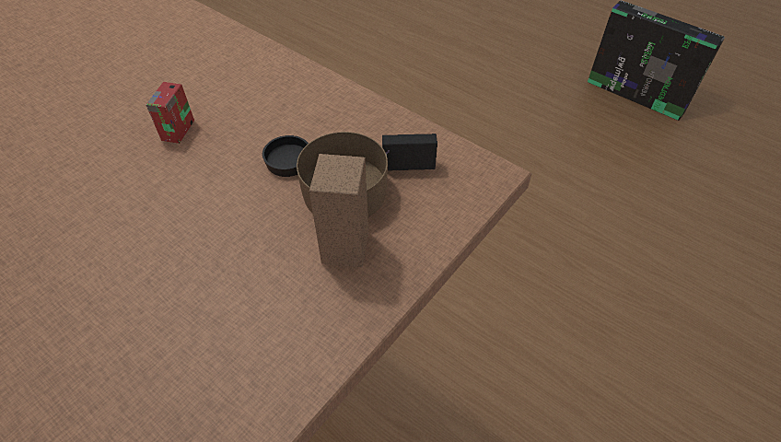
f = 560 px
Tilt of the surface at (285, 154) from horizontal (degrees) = 0
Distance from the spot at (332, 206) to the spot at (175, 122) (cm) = 29.3
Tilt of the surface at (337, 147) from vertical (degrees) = 1
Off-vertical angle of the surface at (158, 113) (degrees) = 0
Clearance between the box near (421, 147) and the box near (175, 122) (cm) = 25.7
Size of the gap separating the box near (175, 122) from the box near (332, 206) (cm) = 24.0
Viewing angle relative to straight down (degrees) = 39
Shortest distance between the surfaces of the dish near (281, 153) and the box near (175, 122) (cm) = 11.4
